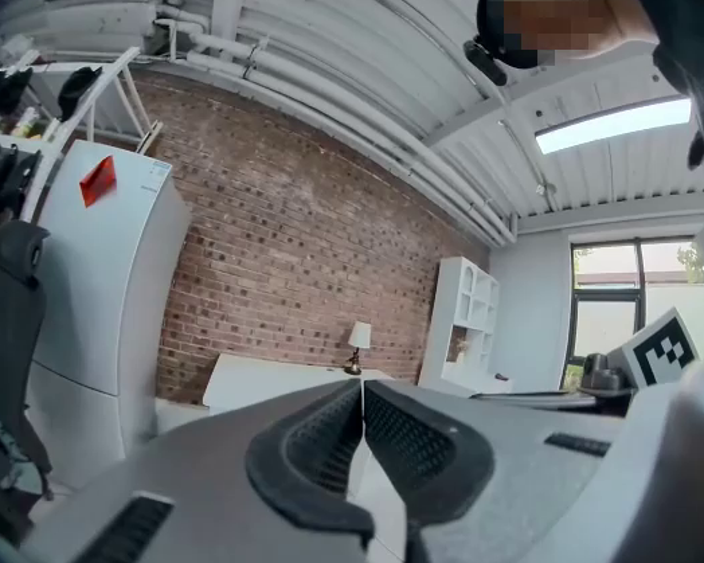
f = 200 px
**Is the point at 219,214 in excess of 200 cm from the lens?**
no

